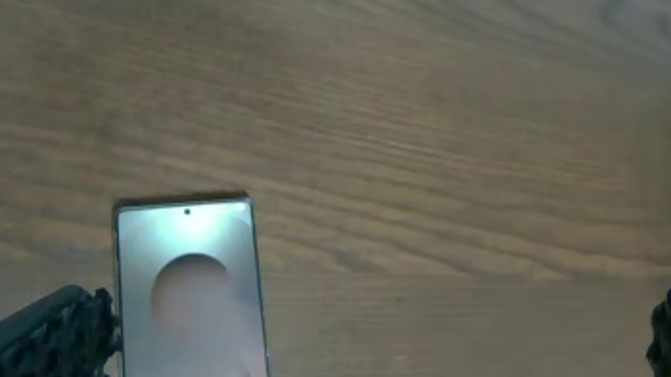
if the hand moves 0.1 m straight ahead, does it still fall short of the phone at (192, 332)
Yes.

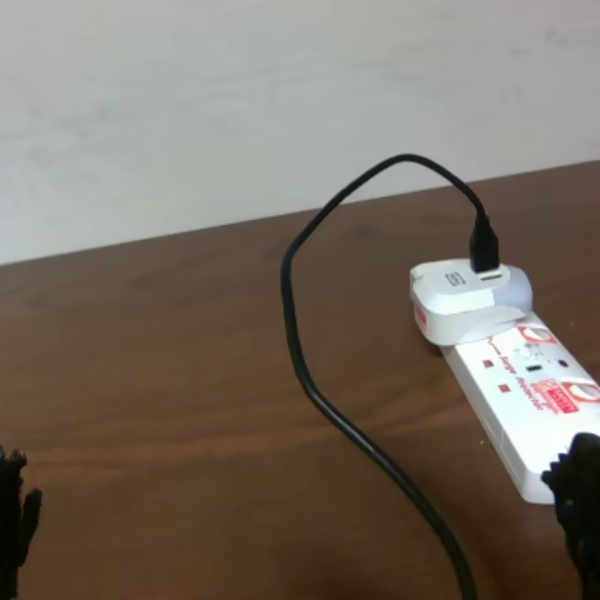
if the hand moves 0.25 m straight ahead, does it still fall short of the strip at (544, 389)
No.

